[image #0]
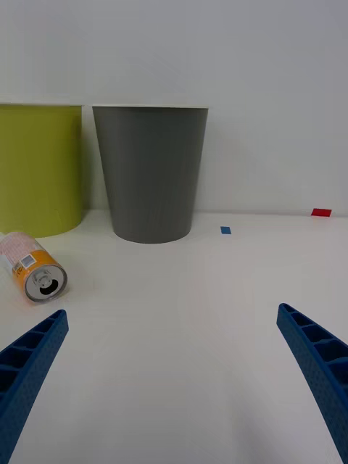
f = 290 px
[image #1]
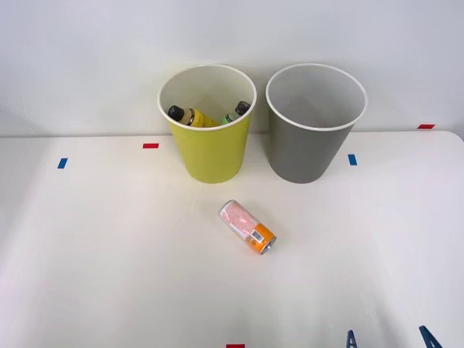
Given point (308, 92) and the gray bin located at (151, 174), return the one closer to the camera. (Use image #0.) The gray bin located at (151, 174).
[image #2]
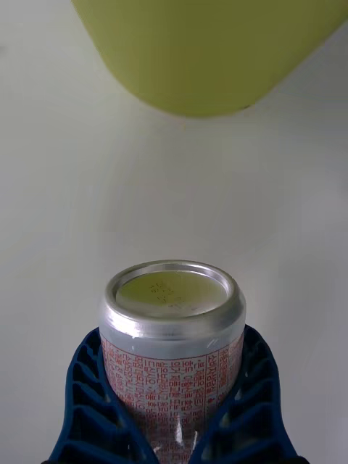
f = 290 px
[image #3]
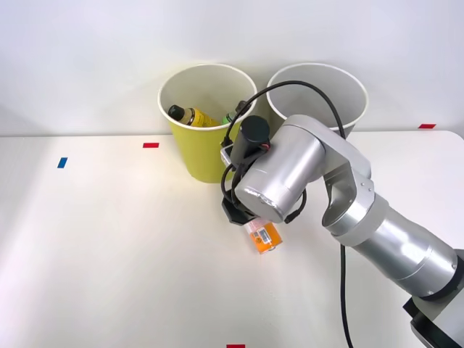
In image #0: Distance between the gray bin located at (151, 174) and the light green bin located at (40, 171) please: 189 millimeters.
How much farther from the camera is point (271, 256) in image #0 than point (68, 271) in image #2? 275 millimeters.
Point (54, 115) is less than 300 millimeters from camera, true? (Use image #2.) Yes.
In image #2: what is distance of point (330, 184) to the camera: 209 millimeters.
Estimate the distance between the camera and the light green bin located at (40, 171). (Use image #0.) 474 millimeters.
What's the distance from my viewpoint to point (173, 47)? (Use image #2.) 120 millimeters.
